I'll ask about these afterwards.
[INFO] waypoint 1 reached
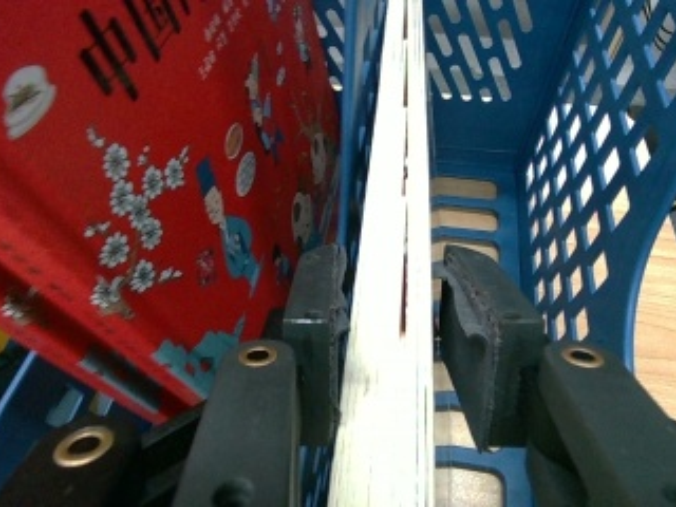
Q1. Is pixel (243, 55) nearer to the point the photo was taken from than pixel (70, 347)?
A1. no

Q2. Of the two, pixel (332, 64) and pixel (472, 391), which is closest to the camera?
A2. It looks like pixel (472, 391) is nearer.

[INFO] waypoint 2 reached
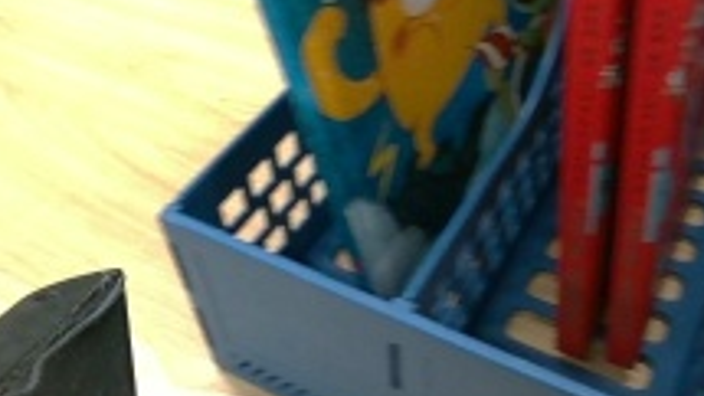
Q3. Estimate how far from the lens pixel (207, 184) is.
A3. It's about 9.4 inches away.

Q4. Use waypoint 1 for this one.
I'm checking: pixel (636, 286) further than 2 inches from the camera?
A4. yes

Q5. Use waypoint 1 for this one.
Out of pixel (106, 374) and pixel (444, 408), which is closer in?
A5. Pixel (106, 374) is in front.

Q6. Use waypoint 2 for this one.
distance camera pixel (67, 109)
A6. 16.3 inches from the camera.

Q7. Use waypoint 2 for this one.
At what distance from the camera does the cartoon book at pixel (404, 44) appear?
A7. 9.4 inches or so.

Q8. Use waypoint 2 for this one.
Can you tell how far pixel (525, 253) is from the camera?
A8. 12.0 inches or so.

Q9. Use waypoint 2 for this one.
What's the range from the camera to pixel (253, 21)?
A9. 18.3 inches, roughly.

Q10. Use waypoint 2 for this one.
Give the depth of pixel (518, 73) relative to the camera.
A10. Somewhere near 12.2 inches.

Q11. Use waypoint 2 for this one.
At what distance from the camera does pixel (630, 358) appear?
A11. Somewhere near 10.2 inches.

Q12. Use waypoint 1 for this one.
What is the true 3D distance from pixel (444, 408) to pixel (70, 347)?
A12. 6.0 inches

